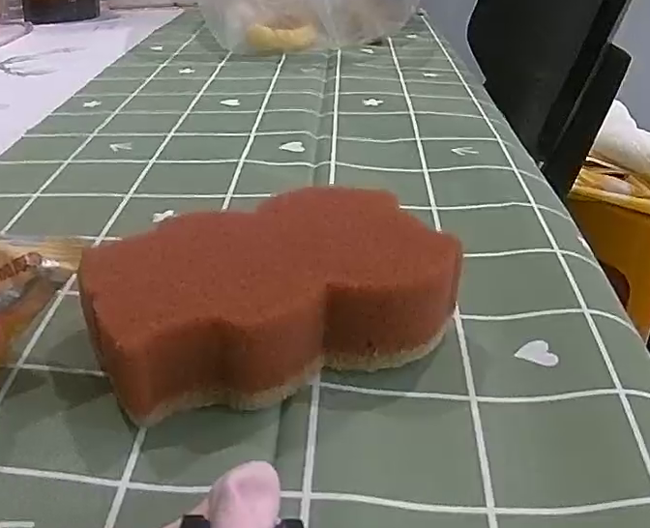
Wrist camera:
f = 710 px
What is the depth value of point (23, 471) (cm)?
Point (23, 471) sits about 18.2cm away.

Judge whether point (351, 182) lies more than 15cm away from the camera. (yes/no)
Yes

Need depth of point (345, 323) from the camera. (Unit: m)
The camera is 0.217m from point (345, 323).

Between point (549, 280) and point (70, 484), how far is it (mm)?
Just about 198mm.

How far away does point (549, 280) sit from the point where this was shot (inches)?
Approximately 11.2in.

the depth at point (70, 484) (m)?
Somewhere near 0.179m.

